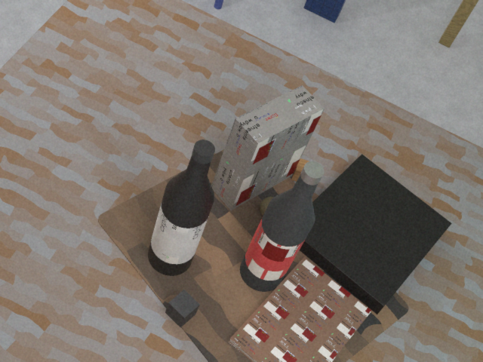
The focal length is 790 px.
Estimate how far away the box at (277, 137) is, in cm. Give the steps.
Real span ≈ 21.7 cm
Edge pixels: (215, 174), (321, 113)
Span in pixels = √((321 − 215)² + (174 − 113)²) = 122 px
Depth = focal length × real span / span in pixels = 790 × 21.7 / 122 = 140.5 cm
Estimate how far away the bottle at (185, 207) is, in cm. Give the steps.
Real span ≈ 7.4 cm
Edge pixels: (162, 199), (208, 215)
Span in pixels = √((208 − 162)² + (215 − 199)²) = 49 px
Depth = focal length × real span / span in pixels = 790 × 7.4 / 49 = 119.3 cm
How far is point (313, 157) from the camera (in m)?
1.544
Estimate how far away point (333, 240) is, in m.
1.394
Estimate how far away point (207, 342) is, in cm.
126.1
